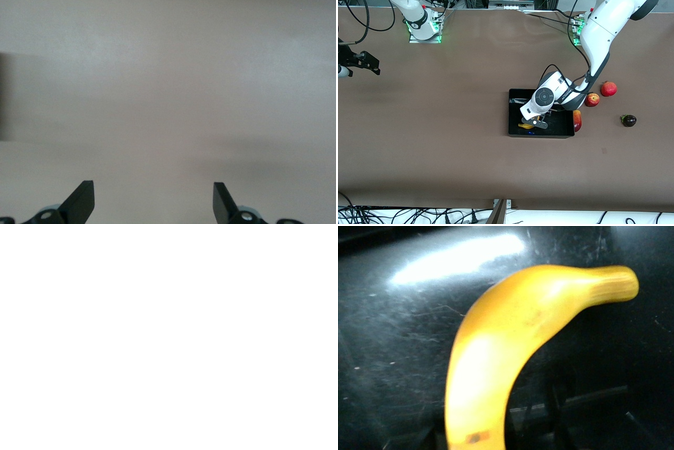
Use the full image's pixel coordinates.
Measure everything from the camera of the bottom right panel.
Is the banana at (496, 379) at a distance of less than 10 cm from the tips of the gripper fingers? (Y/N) Y
